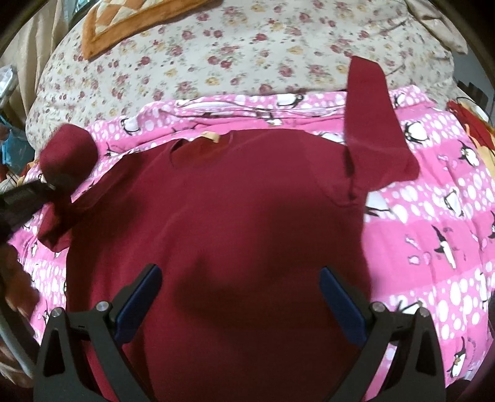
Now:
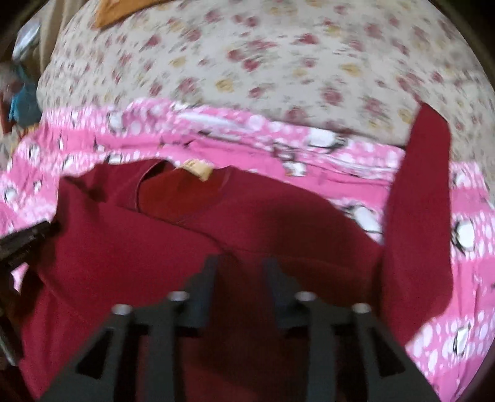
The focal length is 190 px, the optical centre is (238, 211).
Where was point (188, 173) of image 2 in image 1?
[205, 138]
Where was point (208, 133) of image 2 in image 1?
[209, 114]
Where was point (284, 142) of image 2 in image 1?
[262, 107]
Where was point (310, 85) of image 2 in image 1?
[269, 68]
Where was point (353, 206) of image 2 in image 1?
[320, 134]
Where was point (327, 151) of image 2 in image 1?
[292, 106]
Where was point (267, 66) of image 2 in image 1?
[237, 63]
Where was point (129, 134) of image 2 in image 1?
[144, 131]
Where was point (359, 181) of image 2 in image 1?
[321, 119]
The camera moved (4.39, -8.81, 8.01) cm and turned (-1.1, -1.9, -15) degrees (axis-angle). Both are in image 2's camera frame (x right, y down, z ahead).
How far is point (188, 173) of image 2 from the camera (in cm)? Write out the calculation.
Same point in image 1: (205, 138)
Lens distortion: too large to triangulate
Estimated depth ≈ 20.9 cm
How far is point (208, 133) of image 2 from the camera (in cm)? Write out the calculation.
Same point in image 1: (209, 114)
Lens distortion: too large to triangulate
Estimated depth ≈ 22.4 cm
